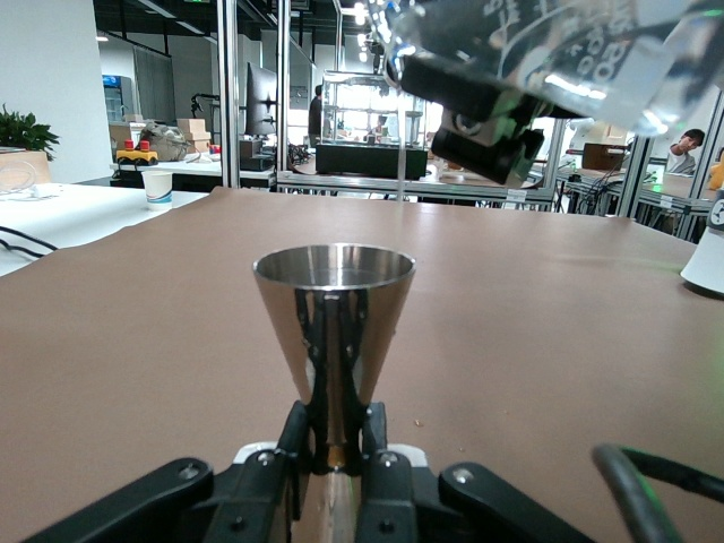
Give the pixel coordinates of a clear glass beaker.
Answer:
(544,51)

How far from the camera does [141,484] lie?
4.16 inches

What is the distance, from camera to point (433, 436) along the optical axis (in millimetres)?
305

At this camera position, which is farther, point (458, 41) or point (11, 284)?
point (11, 284)

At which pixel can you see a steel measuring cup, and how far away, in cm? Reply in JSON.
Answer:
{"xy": [332, 327], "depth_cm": 10.7}

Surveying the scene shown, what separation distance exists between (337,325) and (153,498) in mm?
58

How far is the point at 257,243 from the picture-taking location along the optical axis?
0.757 m

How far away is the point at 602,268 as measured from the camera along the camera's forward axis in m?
0.737

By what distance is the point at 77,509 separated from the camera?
231 mm

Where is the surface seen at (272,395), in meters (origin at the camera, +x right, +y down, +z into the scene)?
(-0.072, 0.092, 0.339)

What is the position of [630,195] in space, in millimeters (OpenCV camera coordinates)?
(763, -234, 1252)

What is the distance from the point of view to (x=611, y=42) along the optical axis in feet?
0.529

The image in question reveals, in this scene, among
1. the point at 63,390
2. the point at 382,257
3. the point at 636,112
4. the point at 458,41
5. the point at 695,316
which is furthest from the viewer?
the point at 695,316

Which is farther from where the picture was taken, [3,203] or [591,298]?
[3,203]

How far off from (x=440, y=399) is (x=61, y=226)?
811 millimetres

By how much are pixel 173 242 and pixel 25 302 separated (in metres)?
0.280

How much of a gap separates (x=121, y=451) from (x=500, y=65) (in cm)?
30.3

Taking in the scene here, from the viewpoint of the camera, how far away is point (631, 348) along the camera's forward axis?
45.5 cm

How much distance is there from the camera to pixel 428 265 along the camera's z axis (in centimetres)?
69.8
